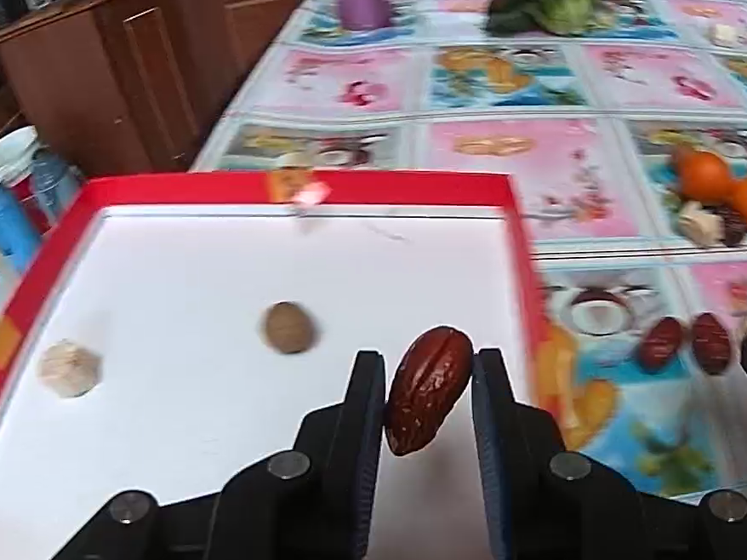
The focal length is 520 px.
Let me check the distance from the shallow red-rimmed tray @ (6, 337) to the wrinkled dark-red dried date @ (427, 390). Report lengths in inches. About 9in, straight-line.
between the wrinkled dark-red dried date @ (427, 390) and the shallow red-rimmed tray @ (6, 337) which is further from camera I'd go with the shallow red-rimmed tray.
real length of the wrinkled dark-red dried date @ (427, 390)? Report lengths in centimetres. Roughly 3cm.
